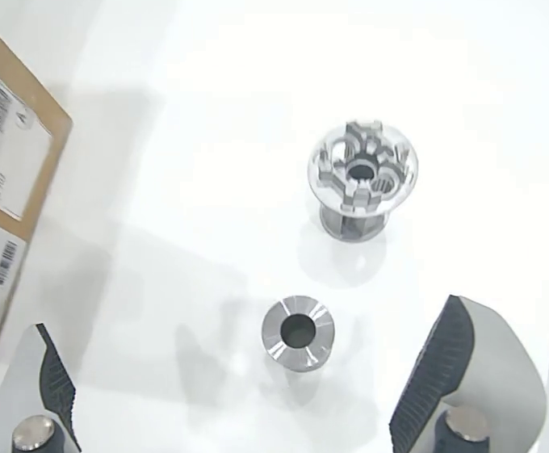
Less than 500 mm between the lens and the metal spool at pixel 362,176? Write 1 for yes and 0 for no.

1

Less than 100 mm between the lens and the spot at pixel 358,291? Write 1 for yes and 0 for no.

0

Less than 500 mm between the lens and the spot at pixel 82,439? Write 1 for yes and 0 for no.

1

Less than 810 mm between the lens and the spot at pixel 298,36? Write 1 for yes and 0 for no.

1

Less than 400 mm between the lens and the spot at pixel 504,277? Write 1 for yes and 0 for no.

1

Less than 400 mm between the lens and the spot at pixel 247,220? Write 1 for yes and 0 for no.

1

